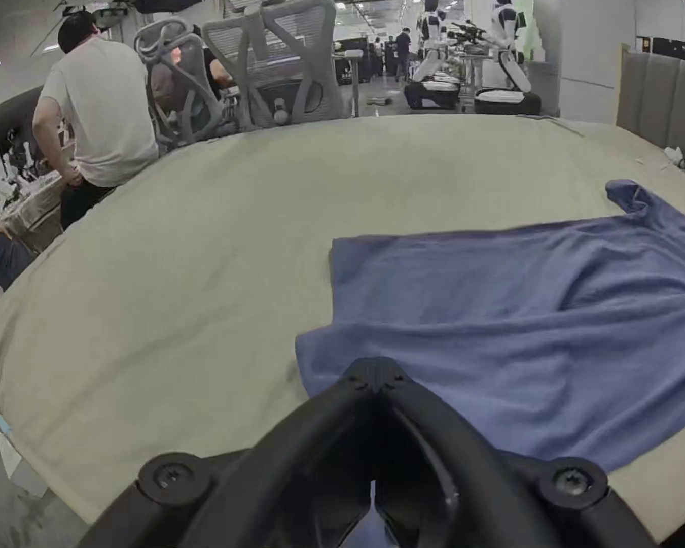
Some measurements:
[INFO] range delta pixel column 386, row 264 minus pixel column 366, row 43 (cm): -457.5
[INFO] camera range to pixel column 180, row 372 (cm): 23.5
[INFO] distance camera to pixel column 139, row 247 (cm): 42.7
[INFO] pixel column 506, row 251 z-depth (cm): 28.4
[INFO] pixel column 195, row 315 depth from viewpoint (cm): 29.0
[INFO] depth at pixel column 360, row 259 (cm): 31.7
